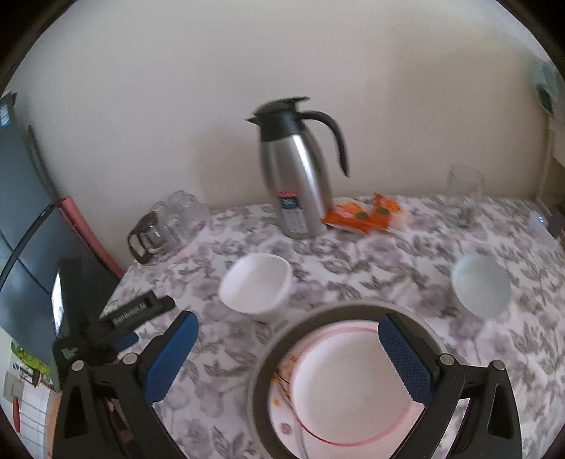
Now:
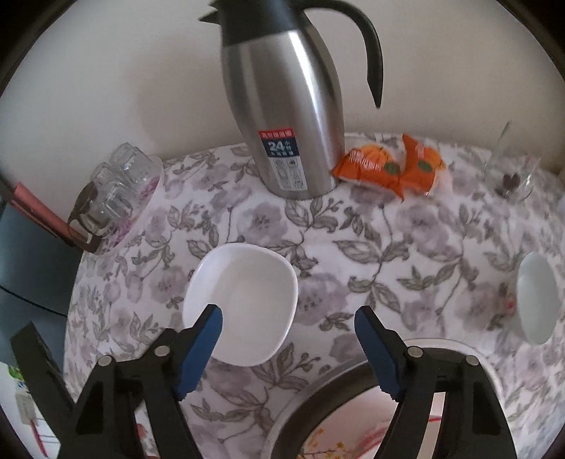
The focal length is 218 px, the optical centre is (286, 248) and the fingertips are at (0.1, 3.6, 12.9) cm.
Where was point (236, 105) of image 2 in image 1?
[266, 178]
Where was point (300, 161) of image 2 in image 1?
[302, 212]
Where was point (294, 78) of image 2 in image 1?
[297, 162]
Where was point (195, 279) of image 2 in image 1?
[226, 280]
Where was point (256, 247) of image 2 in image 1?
[271, 255]
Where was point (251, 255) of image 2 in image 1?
[267, 260]
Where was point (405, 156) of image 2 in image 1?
[375, 207]
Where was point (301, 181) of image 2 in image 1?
[303, 226]
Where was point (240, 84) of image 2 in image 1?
[269, 166]
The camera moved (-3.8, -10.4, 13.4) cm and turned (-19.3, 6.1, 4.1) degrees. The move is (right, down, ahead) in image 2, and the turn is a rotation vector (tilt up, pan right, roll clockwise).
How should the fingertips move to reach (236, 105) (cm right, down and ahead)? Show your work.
In image 1: (266, 178)
Lens distortion: too large to triangulate
Estimated depth ≈ 18.2 cm
Right of the camera ≈ -5.1 cm
Down from the camera ≈ -14.7 cm
Offset = (right, down, depth) − fingertips = (-5.1, -14.7, 18.2) − (0.1, 3.6, 12.9) = (-5.2, -18.3, 5.3) cm
Would the fingertips close on that exact spot? no
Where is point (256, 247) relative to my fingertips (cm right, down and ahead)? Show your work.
In image 1: (271, 255)
Lens distortion: small
Corrected for the turn = (271, 255) rotated by (19.3, -6.1, -4.1) degrees = (244, 181)
Shift in y = 181 − 247 = -66 px
Pixels from centre = 181 − 248 = -67 px
Depth = (focal length × move down − pixels from centre × move ahead) / shift = (218 × (-10.4) − (-67) × 13.4) / (-66) = (-2267.2 − (-897.8)) / (-66) = -1369.4 / (-66) = 20.7 cm
Right of the camera = (x − centre x) × depth / focal length = (256 − 286) × 20.7 / 218 = -2.8 cm
Down from the camera = (y − centre y) × depth / focal length = (247 − 248) × 20.7 / 218 = -0.1 cm
Offset = (right, down, depth) − fingertips = (-2.8, -0.1, 20.7) − (0.1, 3.6, 12.9) = (-2.9, -3.7, 7.8) cm
Would the fingertips close on that exact spot? no
